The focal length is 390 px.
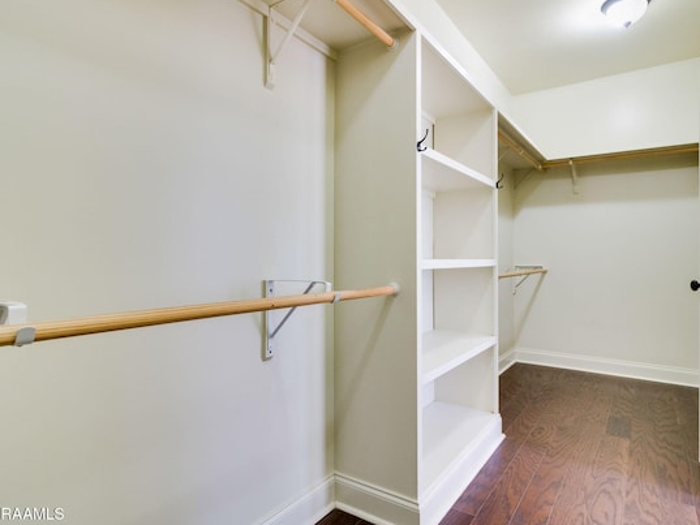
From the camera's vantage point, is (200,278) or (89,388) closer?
(89,388)

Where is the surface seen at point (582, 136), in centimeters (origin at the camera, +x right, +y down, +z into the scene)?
(212, -116, 345)

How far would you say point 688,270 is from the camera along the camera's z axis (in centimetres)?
316

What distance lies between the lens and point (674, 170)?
126 inches

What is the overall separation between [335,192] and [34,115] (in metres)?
1.03

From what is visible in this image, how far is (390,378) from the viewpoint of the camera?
1530mm

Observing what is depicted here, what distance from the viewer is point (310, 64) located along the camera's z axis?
5.22 ft

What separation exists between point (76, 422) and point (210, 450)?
1.32 feet

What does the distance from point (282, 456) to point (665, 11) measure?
3.42 metres

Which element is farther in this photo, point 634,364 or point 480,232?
point 634,364

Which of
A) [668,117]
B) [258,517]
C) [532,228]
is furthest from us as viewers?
[532,228]

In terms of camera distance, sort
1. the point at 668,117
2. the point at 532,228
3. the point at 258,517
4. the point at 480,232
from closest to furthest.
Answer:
the point at 258,517 → the point at 480,232 → the point at 668,117 → the point at 532,228

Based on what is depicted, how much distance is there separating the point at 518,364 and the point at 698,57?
299cm

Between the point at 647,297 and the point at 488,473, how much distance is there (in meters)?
2.50

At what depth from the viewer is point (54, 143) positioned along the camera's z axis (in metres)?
0.92

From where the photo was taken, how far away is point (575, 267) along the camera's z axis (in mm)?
3630

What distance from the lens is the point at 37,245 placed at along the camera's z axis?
2.94 ft

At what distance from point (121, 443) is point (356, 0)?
5.09 ft

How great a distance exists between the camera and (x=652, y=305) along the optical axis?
329 centimetres

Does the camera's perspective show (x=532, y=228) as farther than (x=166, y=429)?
Yes

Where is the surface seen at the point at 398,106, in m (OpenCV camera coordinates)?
(0.19, -0.61, 1.51)

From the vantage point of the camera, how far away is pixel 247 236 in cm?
134

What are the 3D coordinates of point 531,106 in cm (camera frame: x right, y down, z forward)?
(178, -153, 372)
